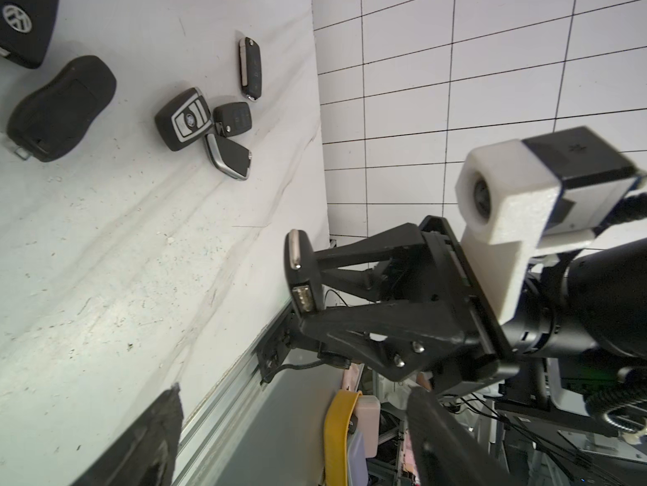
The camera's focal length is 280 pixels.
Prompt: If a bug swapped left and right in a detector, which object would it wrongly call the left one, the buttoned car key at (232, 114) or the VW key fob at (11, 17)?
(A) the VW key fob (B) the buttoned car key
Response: (B) the buttoned car key

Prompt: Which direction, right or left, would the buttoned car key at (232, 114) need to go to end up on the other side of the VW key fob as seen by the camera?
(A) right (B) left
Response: (B) left

